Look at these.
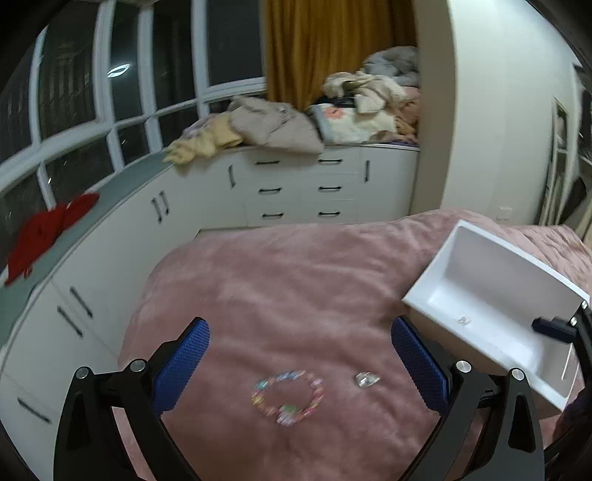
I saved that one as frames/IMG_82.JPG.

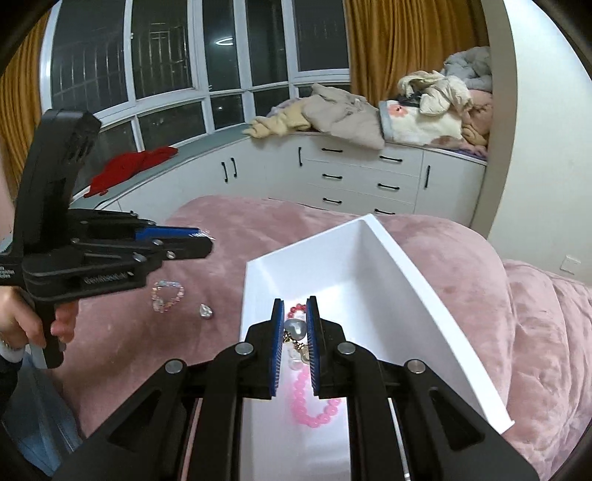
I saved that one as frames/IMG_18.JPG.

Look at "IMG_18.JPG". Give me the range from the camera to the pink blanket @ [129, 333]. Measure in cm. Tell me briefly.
29.2 cm.

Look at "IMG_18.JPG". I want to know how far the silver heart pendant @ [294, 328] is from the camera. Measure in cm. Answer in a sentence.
The silver heart pendant @ [294, 328] sits about 11.9 cm away.

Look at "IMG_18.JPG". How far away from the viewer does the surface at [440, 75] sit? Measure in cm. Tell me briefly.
Roughly 77.6 cm.

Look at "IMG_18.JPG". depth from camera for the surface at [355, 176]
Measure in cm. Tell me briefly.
129.1 cm, roughly.

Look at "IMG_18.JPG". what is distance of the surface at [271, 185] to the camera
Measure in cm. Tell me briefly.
Roughly 166.0 cm from the viewpoint.

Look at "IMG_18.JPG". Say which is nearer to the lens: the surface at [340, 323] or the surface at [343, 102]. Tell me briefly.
The surface at [340, 323].

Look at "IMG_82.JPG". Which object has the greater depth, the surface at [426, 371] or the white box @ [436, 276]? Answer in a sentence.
The white box @ [436, 276] is more distant.

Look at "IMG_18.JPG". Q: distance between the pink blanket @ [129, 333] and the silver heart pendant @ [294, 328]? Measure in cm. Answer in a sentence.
That's roughly 35.1 cm.

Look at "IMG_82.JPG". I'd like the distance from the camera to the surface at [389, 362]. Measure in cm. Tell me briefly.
About 25.3 cm from the camera.

